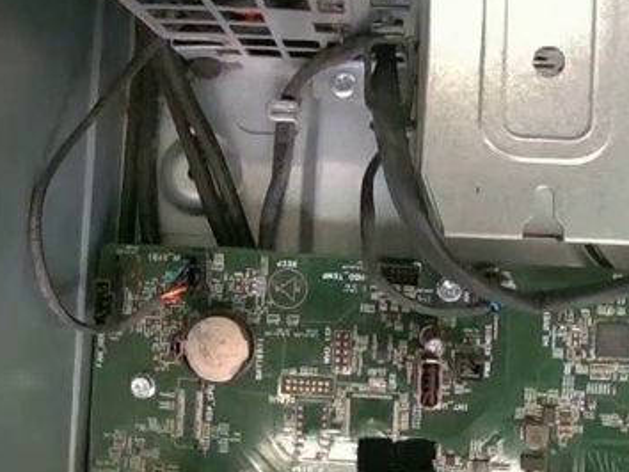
### I'd like to know which is nearer the camera: the spot at pixel (421, 297) or the spot at pixel (375, 107). Reply in plain English.
Looking at the spot at pixel (421, 297) and the spot at pixel (375, 107), the camera sits closer to the spot at pixel (375, 107).

### What's the straight distance from the spot at pixel (382, 157) over to the motherboard at (590, 384)? Reply in plain English.
Measured point to point, the spot at pixel (382, 157) and the motherboard at (590, 384) are 12 cm apart.

### Ranking the spot at pixel (345, 338) and the spot at pixel (382, 157) by distance from the camera, which comes out farther? Reply in plain English.
Between the spot at pixel (345, 338) and the spot at pixel (382, 157), the greater distance from the camera belongs to the spot at pixel (345, 338).

### Give the depth of the spot at pixel (143, 187) relative to the camera. Reply in plain English.
The picture puts the spot at pixel (143, 187) at a depth of 24 cm.

### Is the motherboard at (590, 384) less than 40 cm out from the lens?
Yes

### Work out how far the spot at pixel (105, 126) is from the camera's viewpoint. Reply in plain English.
The distance between the lens and the spot at pixel (105, 126) is 23 cm.

### distance from camera to the spot at pixel (150, 451)? Reply in plain English.
The depth of the spot at pixel (150, 451) is 23 cm.

